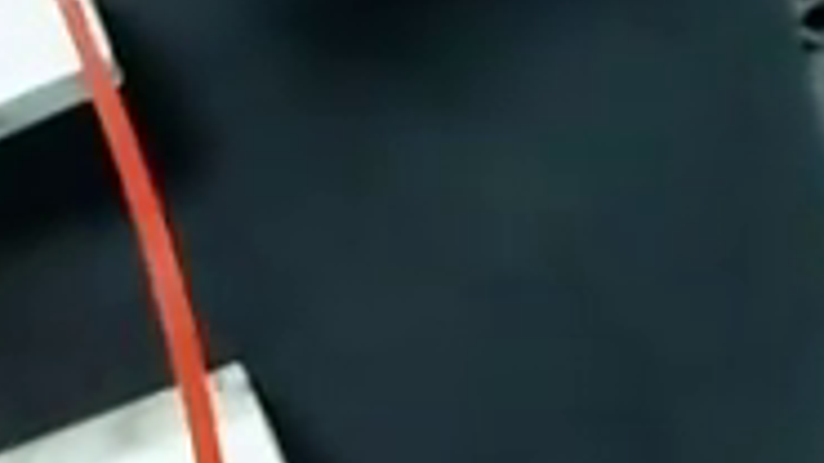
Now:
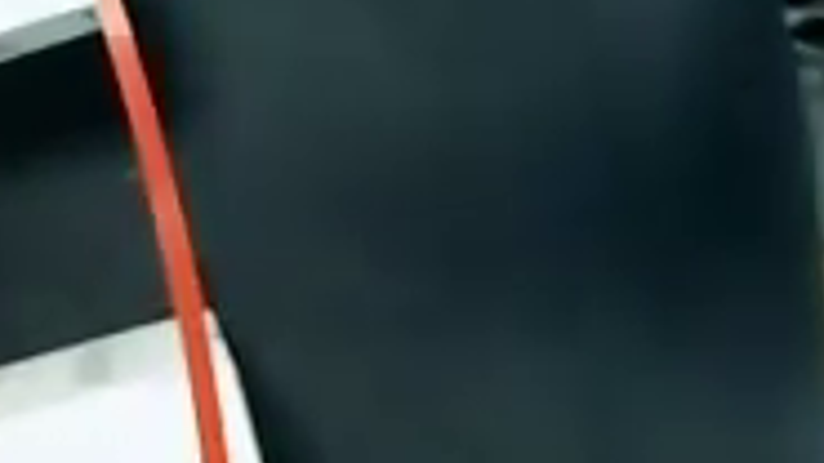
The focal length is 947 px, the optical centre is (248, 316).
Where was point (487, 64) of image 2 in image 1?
[492, 87]
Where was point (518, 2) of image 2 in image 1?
[516, 21]
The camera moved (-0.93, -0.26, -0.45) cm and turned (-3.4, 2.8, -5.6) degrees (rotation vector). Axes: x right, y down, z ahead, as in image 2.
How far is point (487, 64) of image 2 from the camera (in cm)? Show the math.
Match in image 1: (492, 87)
Lens distortion: too large to triangulate
Estimated depth ≈ 49.0 cm
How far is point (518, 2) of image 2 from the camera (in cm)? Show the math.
Match in image 1: (516, 21)
Lens distortion: too large to triangulate
Estimated depth ≈ 48.4 cm
